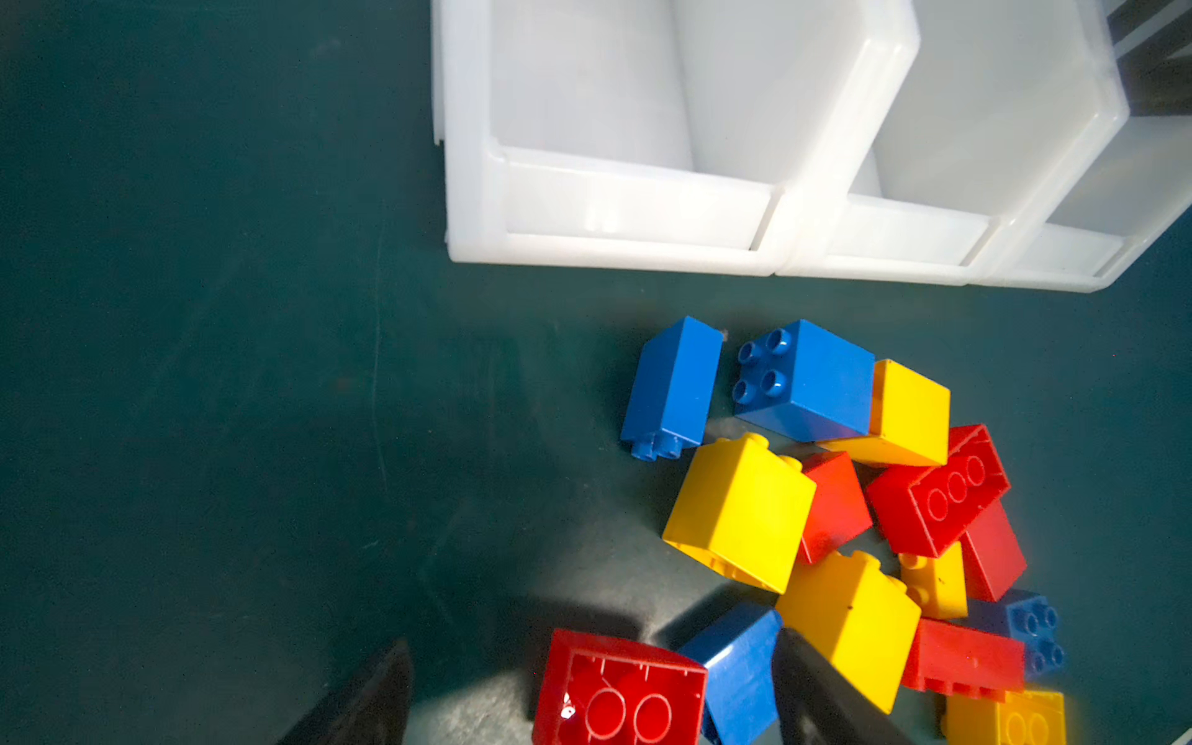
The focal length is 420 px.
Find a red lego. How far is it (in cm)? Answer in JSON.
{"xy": [623, 691], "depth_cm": 12.5}
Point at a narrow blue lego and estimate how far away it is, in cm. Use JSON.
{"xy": [680, 355], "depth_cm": 13.6}
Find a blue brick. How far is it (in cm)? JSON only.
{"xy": [804, 386], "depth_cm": 15.2}
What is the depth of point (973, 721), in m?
0.18
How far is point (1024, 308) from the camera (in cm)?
25.8
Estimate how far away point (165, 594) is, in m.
0.11
